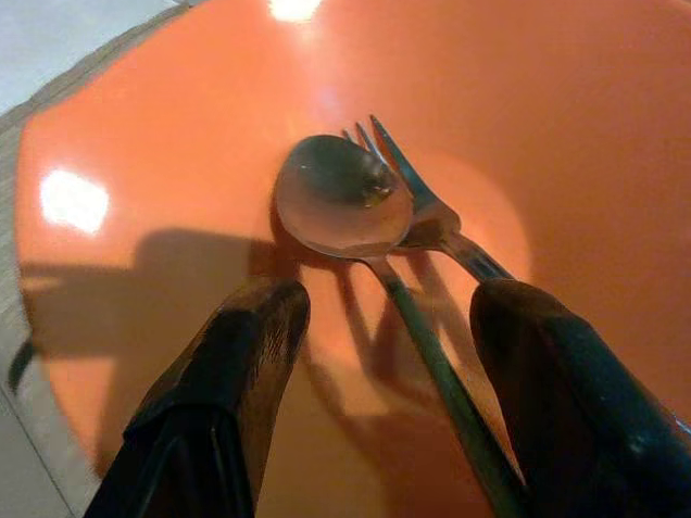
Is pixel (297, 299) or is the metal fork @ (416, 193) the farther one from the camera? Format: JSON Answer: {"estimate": "metal fork @ (416, 193)"}
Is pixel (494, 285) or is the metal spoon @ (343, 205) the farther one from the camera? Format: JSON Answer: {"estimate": "metal spoon @ (343, 205)"}
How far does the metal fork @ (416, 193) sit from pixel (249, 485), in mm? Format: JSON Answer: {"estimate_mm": 111}
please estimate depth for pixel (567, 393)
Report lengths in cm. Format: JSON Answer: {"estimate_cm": 6.3}
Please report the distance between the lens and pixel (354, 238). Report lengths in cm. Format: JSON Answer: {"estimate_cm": 14.4}
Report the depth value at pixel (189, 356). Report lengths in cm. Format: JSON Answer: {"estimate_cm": 6.8}
